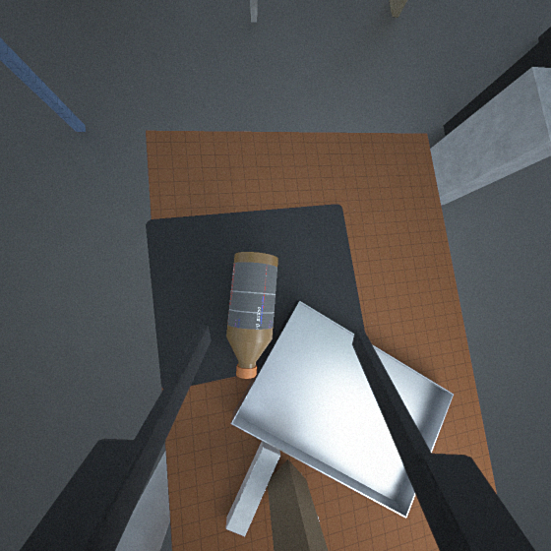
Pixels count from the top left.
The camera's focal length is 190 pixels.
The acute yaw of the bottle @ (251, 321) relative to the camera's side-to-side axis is 86 degrees.
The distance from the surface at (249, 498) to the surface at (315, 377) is 200 mm.
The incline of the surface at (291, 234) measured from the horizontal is 0 degrees.
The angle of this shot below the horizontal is 80 degrees.
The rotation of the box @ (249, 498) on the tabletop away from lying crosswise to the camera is 63 degrees.
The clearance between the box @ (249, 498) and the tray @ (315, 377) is 12 mm.
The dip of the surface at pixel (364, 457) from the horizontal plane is 0 degrees.
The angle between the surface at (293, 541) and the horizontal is 90 degrees.
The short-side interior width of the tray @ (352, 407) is 211 mm.
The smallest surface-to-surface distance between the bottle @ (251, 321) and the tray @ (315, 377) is 8 mm.
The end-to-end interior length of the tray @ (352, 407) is 326 mm.
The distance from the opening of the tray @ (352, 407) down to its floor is 23 mm.
